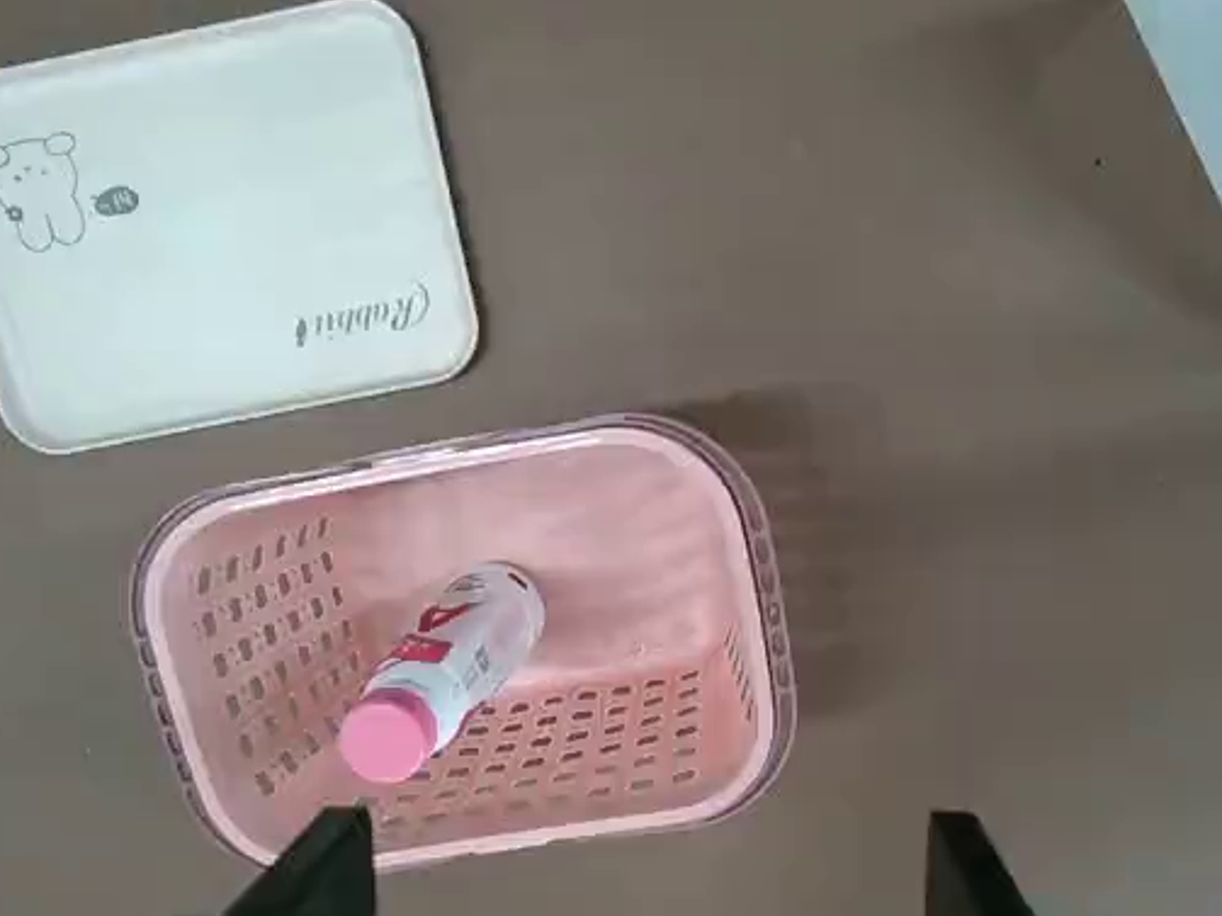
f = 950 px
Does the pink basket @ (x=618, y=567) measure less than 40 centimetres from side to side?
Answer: Yes.
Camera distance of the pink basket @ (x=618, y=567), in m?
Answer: 0.599 metres.
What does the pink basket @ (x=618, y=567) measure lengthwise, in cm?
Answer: 29.7 centimetres.
